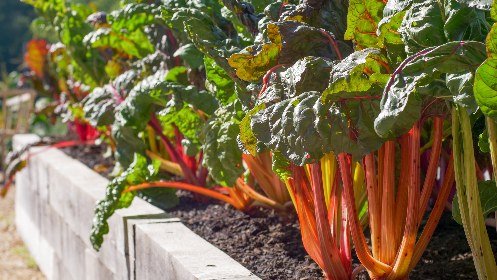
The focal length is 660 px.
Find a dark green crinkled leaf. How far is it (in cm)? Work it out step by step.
Location: (324, 121)
Endpoints: (258, 138), (378, 105)
Span in the image = √((378 − 258)² + (138 − 105)²) = 124 px
Actual span ≈ 20.0 cm
Distance = focal length × actual span ÷ span in the image = 660 × 20.0 ÷ 124 = 106.5 cm
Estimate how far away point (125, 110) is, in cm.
152.0
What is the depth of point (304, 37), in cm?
112.6
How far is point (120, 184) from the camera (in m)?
1.439
